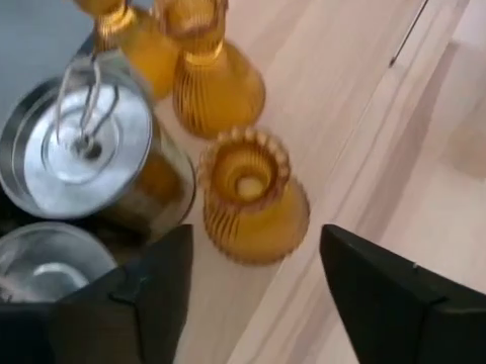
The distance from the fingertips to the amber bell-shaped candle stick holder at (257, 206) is 3.7cm.
